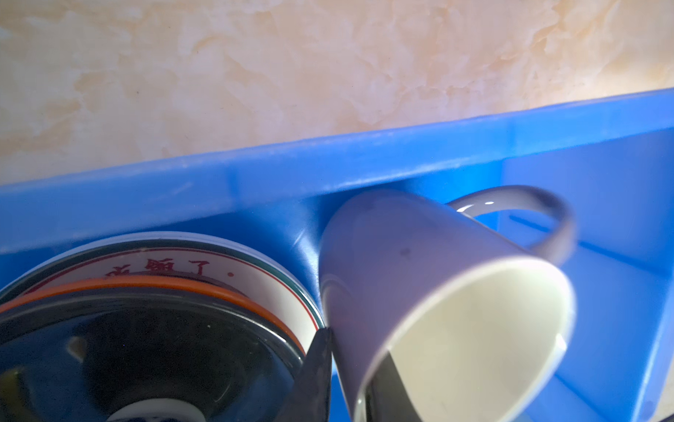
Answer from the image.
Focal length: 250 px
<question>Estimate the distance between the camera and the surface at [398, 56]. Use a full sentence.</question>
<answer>The surface at [398, 56] lies at roughly 15.3 centimetres from the camera.</answer>
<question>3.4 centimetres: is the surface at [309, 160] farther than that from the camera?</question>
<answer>yes</answer>
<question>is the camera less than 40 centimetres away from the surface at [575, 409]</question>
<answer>yes</answer>
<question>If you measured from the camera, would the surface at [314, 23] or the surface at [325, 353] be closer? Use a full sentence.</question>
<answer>Depth-wise, of the surface at [314, 23] and the surface at [325, 353], the nearer is the surface at [325, 353].</answer>
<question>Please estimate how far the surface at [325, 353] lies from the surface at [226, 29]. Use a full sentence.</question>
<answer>Going straight from the surface at [325, 353] to the surface at [226, 29] covers 15.2 centimetres.</answer>
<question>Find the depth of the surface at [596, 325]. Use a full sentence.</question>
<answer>In this image, the depth of the surface at [596, 325] is roughly 15.0 centimetres.</answer>
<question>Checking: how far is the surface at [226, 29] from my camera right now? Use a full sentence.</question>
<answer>In this image, the depth of the surface at [226, 29] is roughly 13.1 centimetres.</answer>
